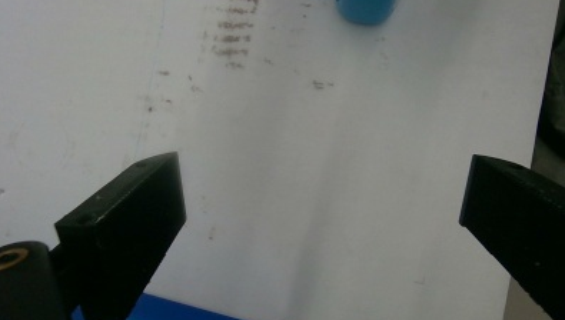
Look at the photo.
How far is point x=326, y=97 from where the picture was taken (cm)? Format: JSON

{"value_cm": 23.8}

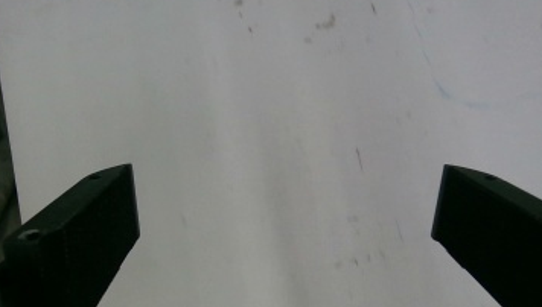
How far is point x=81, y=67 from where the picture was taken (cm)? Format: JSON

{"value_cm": 23.4}

